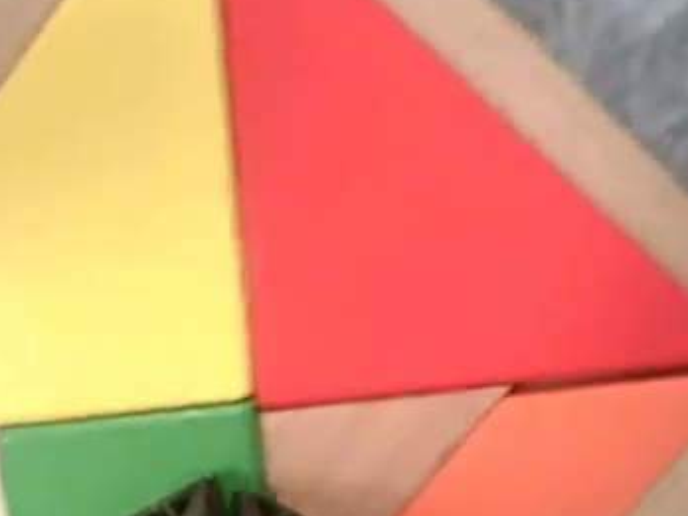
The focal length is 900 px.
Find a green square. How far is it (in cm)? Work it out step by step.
Location: (109, 485)
Edges: (6, 509), (261, 461)
Size in pixels = sqrt((261 - 6)^2 + (509 - 461)^2) = 259 px
Actual size ≈ 3.5 cm
Distance from the camera = focal length * actual size / size in pixels = 900 * 3.5 / 259 = 12.2 cm
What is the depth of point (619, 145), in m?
0.11
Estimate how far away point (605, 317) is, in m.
0.12
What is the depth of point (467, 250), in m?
0.12
